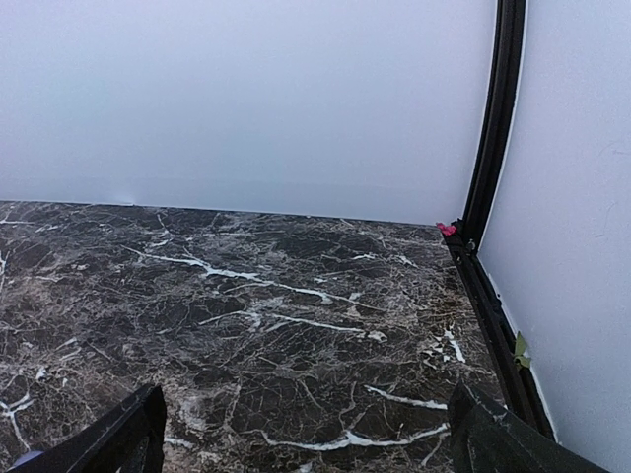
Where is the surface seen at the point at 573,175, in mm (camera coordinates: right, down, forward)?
(254, -58, 248)

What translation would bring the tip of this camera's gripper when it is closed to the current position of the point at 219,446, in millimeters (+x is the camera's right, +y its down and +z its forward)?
(-58, 88, 97)

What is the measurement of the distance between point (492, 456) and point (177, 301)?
0.304 meters

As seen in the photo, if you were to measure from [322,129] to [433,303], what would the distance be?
0.270m

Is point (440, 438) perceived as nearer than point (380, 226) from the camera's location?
Yes

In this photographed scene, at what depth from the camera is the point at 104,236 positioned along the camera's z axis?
16.47 inches

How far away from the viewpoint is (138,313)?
295mm

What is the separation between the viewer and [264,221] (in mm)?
462

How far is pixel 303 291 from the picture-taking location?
337 mm

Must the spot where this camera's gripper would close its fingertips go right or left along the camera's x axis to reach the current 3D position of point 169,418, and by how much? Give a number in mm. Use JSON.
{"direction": "left", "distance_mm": 99}

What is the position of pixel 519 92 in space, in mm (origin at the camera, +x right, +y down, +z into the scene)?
(276, -188, 350)

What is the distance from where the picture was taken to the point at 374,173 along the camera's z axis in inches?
18.57

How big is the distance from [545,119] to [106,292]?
1.697ft

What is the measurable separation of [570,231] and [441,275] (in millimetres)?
153

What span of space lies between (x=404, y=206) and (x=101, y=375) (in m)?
0.443

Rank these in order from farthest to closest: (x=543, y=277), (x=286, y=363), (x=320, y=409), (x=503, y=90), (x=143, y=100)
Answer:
(x=143, y=100)
(x=503, y=90)
(x=543, y=277)
(x=286, y=363)
(x=320, y=409)

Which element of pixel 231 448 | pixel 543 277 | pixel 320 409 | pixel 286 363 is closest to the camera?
pixel 231 448

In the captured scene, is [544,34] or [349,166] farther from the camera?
[349,166]

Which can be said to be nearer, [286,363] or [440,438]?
[440,438]

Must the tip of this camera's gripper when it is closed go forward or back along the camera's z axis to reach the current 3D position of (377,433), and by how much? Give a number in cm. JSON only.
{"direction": "forward", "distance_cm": 10.9}

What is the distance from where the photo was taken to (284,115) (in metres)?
0.443

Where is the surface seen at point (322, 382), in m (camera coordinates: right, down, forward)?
(0.013, 0.111, 0.242)

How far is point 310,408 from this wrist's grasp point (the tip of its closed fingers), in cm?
14.6

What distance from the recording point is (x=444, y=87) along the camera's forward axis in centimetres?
39.7

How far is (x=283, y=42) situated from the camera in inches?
15.44

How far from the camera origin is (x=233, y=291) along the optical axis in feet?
1.092

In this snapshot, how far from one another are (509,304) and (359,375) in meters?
0.238
